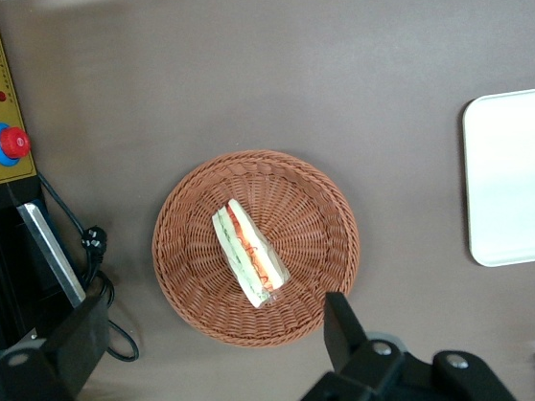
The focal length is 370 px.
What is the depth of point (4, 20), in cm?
52.8
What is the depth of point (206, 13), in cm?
52.8
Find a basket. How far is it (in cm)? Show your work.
Location: (185, 229)
Edge pixels: (190, 323), (320, 171)
Size in pixels = √((320 − 190)² + (323 − 171)²) = 200 px
Actual size ≈ 29.1 cm
Depth = focal length × actual size / size in pixels = 370 × 29.1 / 200 = 53.8 cm
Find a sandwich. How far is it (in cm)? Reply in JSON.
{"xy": [247, 253], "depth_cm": 49.0}
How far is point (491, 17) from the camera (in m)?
0.531
